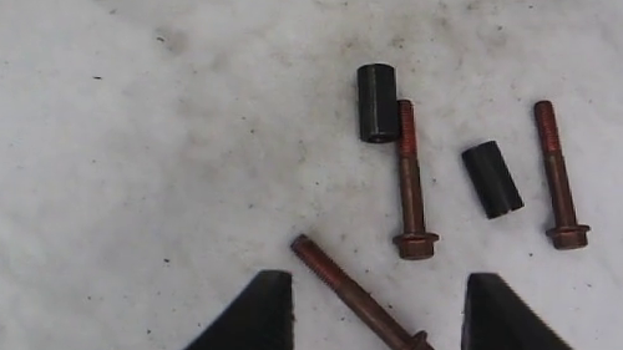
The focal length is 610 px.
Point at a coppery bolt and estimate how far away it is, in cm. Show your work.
Location: (415, 242)
Endpoints: (416, 130), (416, 259)
Span in the image = 259 - 130 = 129 px
True span ≈ 5.9 cm
Depth = focal length × true span / span in the image = 610 × 5.9 / 129 = 27.9 cm
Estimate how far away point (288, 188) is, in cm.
26.6
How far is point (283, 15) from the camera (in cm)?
28.6
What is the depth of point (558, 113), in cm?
31.5
